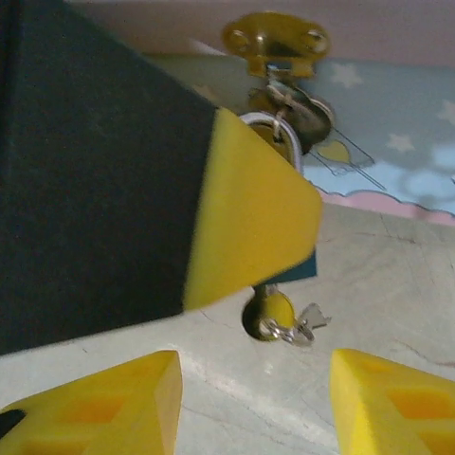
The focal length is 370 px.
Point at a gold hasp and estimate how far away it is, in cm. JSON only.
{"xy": [276, 40], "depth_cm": 7.5}
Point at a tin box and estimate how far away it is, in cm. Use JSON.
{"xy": [442, 123], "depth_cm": 8.3}
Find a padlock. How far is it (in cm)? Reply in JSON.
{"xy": [301, 269], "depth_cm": 9.0}
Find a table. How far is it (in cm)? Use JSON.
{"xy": [442, 284], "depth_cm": 15.9}
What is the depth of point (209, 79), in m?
0.09
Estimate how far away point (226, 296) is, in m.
0.07
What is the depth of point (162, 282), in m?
0.06
